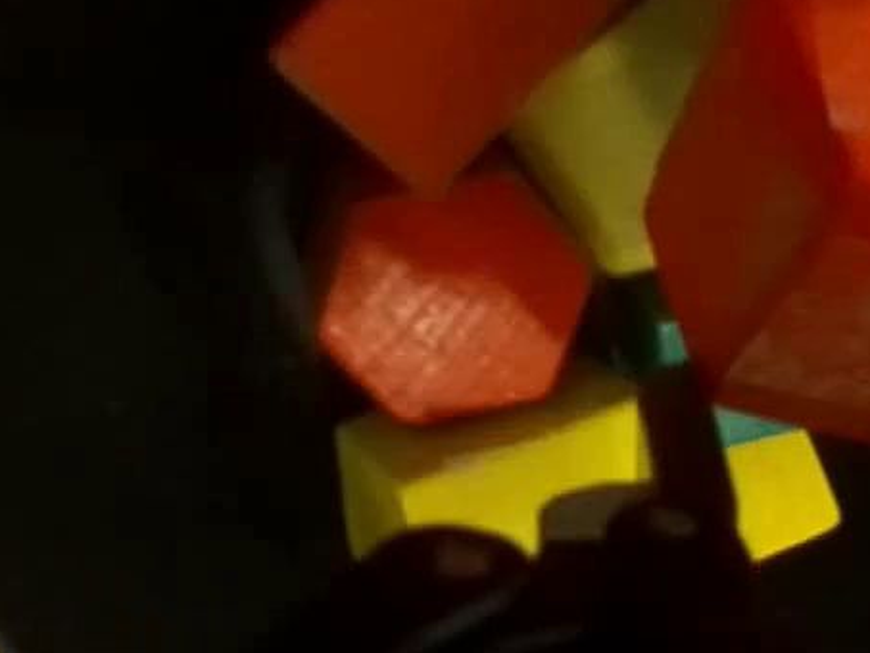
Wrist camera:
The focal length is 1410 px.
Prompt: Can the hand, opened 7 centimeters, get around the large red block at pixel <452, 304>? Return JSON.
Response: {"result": true}

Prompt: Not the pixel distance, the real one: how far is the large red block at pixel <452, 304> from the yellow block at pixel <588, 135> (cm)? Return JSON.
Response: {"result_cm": 3.0}

